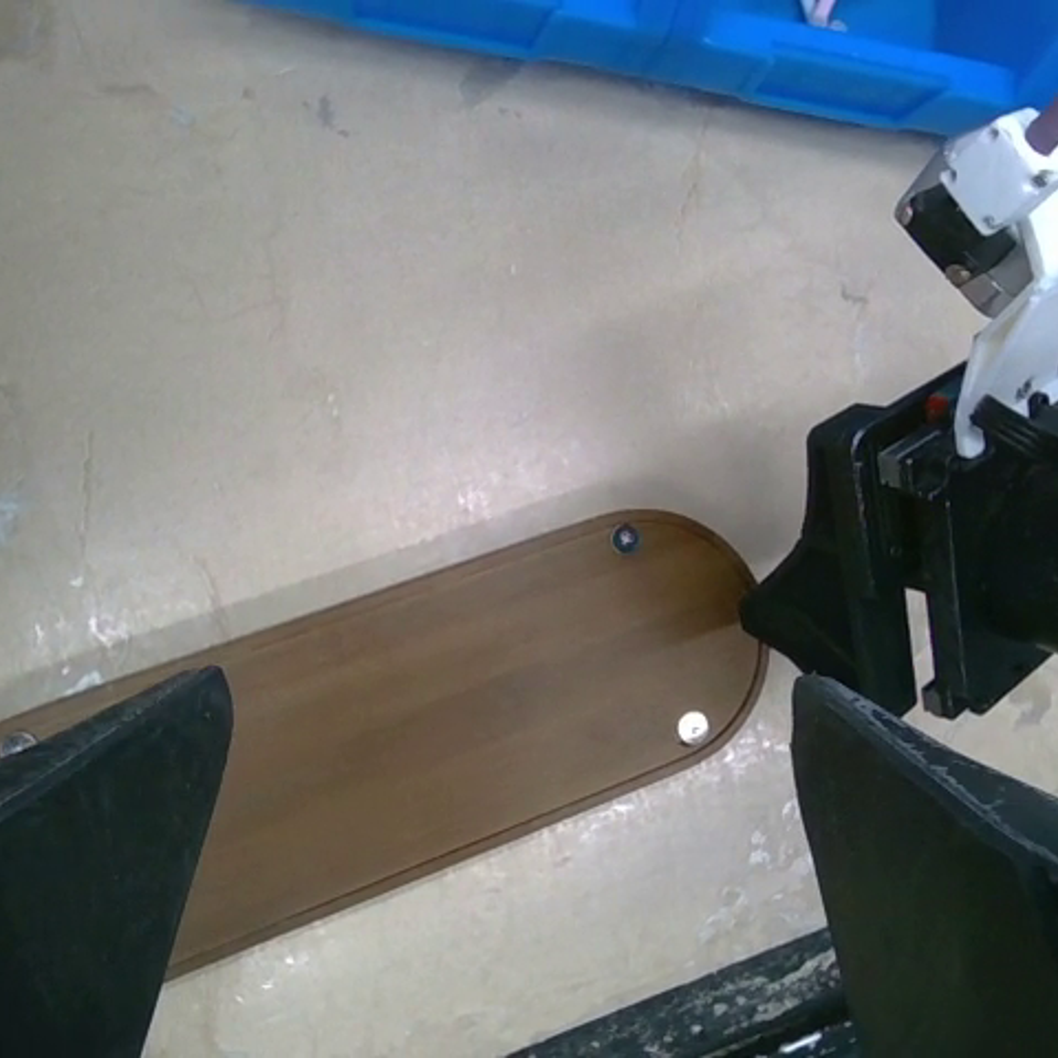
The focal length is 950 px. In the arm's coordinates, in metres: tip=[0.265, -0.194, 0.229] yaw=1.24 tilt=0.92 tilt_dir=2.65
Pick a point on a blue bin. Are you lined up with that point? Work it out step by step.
Blue bin: at (935, 65)
Spot straight below the gripper: (413, 633)
Gap right in the image: about 0.188 m
Gap up in the image: about 0.215 m
Image right, in the arm's axes = (cos(yaw), sin(yaw)) = (cos(1.24), sin(1.24)) = (0.325, 0.946)
Image up, in the arm's axes = (-sin(yaw), cos(yaw)) = (-0.946, 0.325)
Move = gap right * image right + gap up * image up = 0.188 * (0.325, 0.946) + 0.215 * (-0.946, 0.325) = (-0.142, 0.248) m
New position = tip + move = (0.265, -0.194) + (-0.142, 0.248) = (0.123, 0.054) m
Distance to move = sqrt((-0.142)^2 + 0.248^2) = 0.286 m
Lined up (within 0.02 m)? 0.286 >= 0.02, so no
